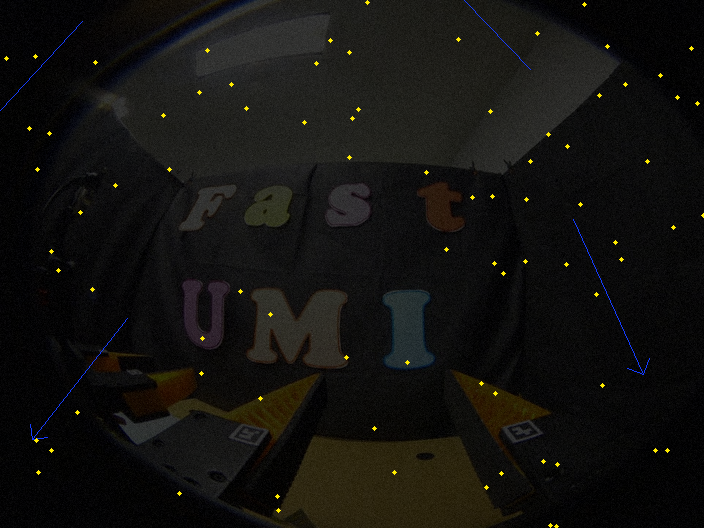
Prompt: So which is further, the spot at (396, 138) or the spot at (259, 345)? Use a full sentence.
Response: Depth comparison of the spot at (396, 138) and the spot at (259, 345): the farther is the spot at (396, 138).

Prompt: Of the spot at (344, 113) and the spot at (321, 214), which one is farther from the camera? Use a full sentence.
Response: Comparing the spot at (344, 113) and the spot at (321, 214), the more distant object is the spot at (344, 113).

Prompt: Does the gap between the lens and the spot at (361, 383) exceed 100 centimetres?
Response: No.

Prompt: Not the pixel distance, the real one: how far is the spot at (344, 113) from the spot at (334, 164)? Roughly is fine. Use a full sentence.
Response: The distance of the spot at (344, 113) from the spot at (334, 164) is about 135 centimetres.

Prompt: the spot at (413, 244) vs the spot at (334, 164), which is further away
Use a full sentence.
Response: Ranking the spot at (413, 244) and the spot at (334, 164) by depth, the farther comes out as the spot at (334, 164).

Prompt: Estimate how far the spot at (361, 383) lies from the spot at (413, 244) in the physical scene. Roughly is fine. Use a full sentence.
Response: A straight line from the spot at (413, 244) to the spot at (361, 383) would be 59 centimetres long.

